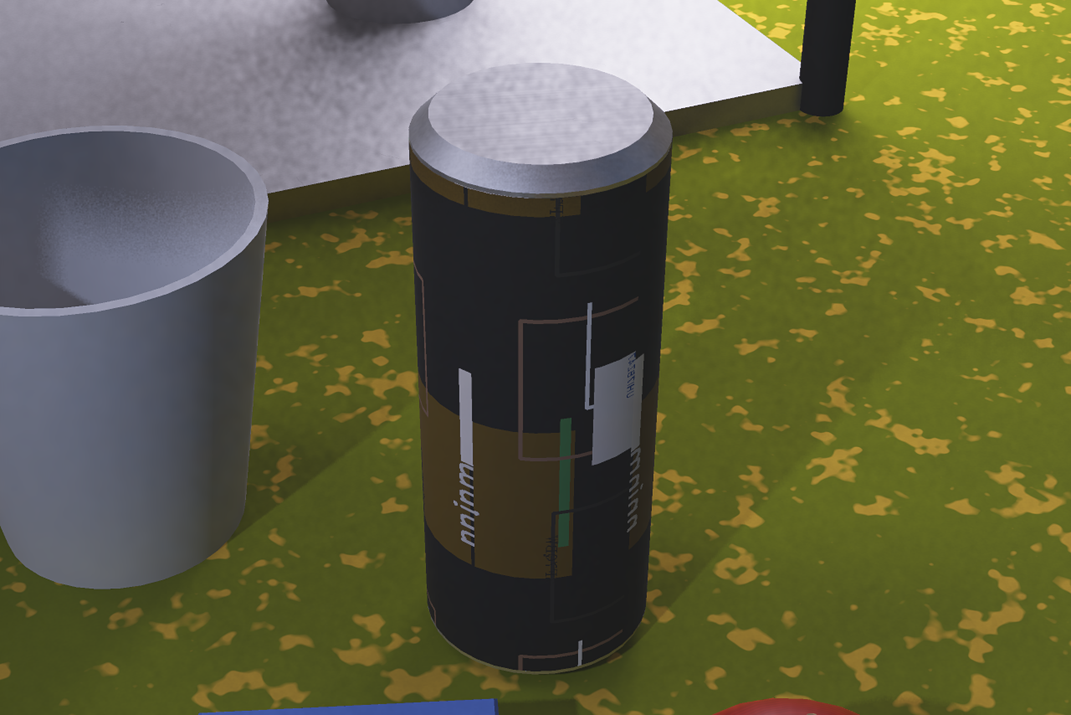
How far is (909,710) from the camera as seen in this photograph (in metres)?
0.394

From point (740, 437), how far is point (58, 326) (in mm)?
195

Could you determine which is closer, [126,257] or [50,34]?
[126,257]

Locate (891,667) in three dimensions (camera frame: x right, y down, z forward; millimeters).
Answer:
(83, 73, 405)

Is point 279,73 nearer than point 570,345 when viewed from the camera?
No

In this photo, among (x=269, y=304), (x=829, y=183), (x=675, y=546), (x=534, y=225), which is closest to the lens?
(x=534, y=225)

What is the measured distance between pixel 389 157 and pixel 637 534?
0.777 feet

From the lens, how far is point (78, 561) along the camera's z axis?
1.376 feet

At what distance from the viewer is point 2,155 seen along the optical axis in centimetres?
42.8

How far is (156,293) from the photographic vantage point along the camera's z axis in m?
0.372

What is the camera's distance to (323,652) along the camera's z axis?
1.340ft

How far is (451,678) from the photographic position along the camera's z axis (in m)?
0.402

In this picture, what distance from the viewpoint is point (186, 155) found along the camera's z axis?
0.432 m

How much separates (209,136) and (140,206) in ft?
0.533

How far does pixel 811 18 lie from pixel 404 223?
0.556ft

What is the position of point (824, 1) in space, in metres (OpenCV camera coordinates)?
(0.103, -0.126, 0.614)

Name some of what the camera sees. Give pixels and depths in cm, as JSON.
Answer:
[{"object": "cup", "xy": [134, 372], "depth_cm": 38.1}]

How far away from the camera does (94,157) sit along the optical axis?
1.434 ft
